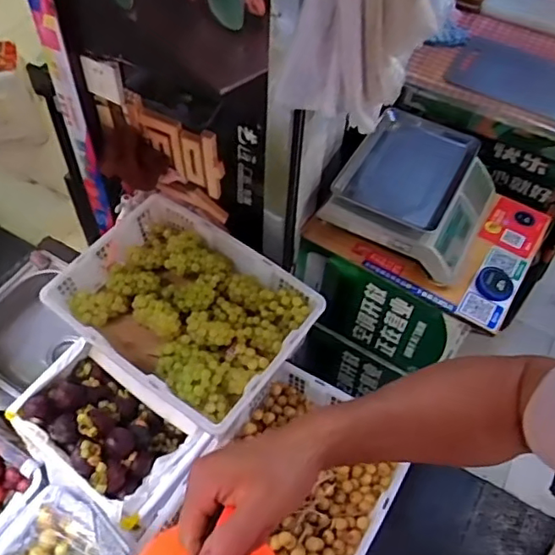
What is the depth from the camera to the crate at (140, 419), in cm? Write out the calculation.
Opposite edges: (28, 386), (180, 500)
Real size parallel to the image plane: about 39.4 cm
Apparent size = sqrt((180 - 28)^2 + (500 - 386)^2) = 190 px
Focal length: about 590 px
Distance = focal length * real size / apparent size = 590 * 39.4 / 190 = 122.3 cm
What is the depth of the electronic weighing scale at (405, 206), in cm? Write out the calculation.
Opposite edges: (350, 158), (480, 229)
Real size parallel to the image plane: about 33.3 cm
Apparent size = sqrt((480 - 350)^2 + (229 - 158)^2) = 148 px
Distance = focal length * real size / apparent size = 590 * 33.3 / 148 = 132.8 cm
